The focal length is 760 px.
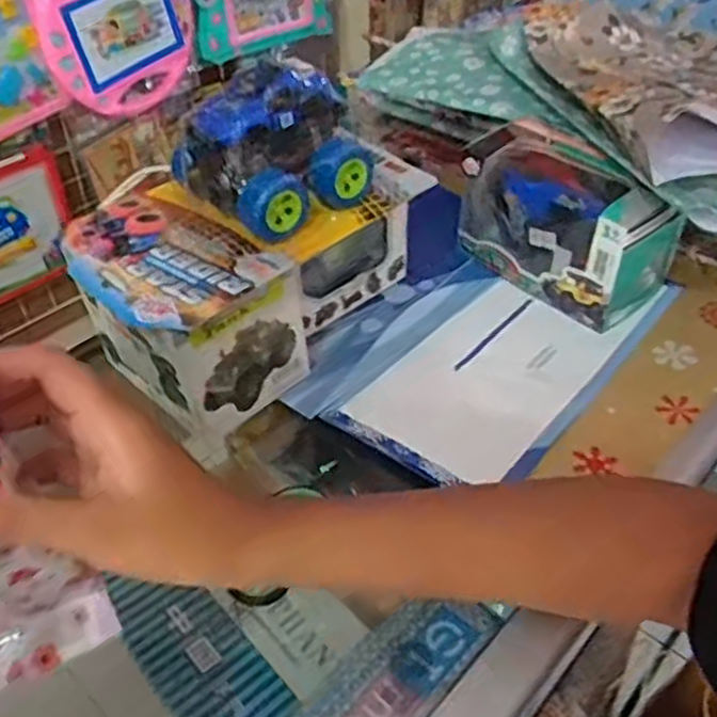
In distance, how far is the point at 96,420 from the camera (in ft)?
0.926

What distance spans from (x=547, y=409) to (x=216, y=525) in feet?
0.817

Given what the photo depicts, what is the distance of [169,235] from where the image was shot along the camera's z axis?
0.444 metres

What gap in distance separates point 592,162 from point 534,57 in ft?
0.548

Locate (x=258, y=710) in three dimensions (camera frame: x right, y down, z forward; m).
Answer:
(-0.073, 0.256, 0.550)

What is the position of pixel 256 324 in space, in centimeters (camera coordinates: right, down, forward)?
(-5.8, -1.9, 43.2)

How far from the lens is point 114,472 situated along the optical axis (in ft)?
0.917

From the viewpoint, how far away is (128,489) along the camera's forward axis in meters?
0.278

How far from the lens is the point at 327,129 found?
44.1 centimetres

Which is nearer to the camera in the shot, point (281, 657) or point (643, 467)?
point (643, 467)

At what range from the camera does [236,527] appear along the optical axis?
293 mm

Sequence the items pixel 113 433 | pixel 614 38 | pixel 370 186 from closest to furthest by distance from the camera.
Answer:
1. pixel 113 433
2. pixel 370 186
3. pixel 614 38

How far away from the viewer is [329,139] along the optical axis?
1.456 feet

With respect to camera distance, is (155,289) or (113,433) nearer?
(113,433)

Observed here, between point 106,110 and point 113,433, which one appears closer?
point 113,433

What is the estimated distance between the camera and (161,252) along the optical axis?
0.433 m

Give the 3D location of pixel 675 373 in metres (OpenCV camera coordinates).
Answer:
(0.201, 0.010, 0.479)

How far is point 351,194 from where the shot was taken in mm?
450

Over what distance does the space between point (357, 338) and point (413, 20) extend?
1.769m

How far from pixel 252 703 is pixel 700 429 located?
1.202 ft

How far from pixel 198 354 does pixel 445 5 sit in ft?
6.527

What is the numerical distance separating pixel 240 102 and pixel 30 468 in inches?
8.68

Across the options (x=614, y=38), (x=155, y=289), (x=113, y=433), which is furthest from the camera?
(x=614, y=38)
